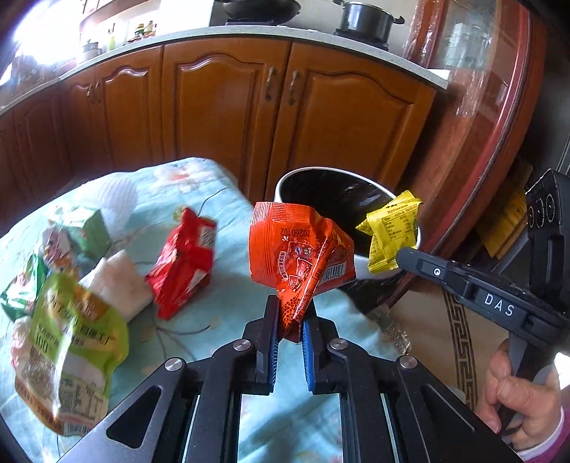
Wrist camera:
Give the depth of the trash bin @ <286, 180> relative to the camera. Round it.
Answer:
The trash bin @ <286, 180> sits about 0.31 m away.
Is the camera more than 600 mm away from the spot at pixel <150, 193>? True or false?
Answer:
False.
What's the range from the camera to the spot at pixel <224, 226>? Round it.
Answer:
The spot at pixel <224, 226> sits about 0.25 m away.
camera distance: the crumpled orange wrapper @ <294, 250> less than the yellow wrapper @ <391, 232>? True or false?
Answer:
True.
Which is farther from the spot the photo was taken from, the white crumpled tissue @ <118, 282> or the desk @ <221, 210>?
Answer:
The desk is further.
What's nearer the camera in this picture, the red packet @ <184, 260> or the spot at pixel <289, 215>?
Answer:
Looks like the spot at pixel <289, 215>.
